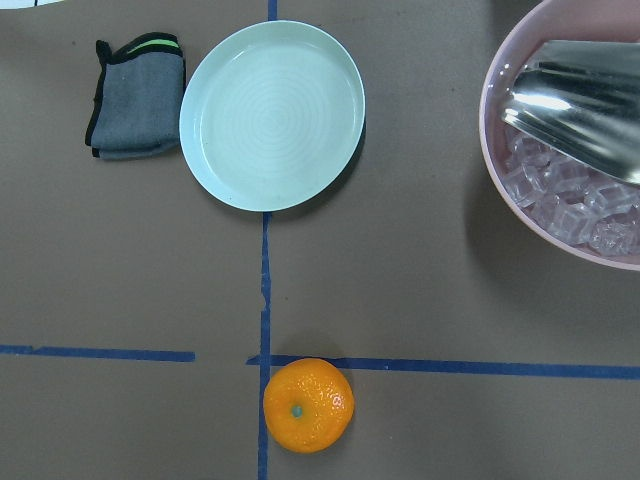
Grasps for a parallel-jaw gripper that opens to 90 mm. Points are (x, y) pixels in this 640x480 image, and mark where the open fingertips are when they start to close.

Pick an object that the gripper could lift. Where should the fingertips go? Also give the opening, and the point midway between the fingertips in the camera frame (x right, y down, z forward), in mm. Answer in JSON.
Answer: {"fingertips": [[279, 358], [344, 445]], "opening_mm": 90, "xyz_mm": [-9, 139, 397]}

